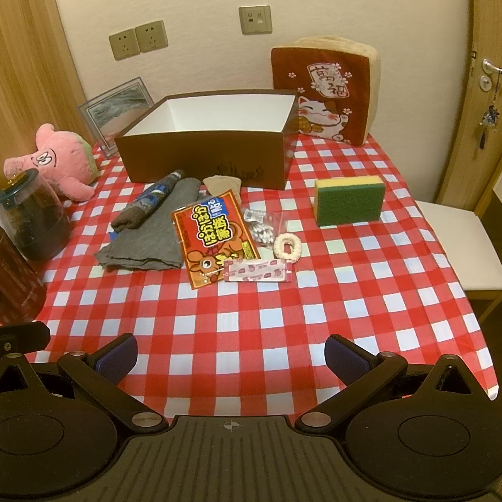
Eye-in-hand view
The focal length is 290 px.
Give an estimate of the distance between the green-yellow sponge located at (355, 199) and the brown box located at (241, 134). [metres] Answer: Approx. 0.212 metres
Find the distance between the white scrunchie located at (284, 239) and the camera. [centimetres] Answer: Approx. 41.7 centimetres
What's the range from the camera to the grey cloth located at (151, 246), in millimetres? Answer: Approx. 431 millimetres
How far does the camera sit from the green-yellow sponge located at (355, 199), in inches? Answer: Approx. 16.0 inches
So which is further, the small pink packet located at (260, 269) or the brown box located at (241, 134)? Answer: The brown box
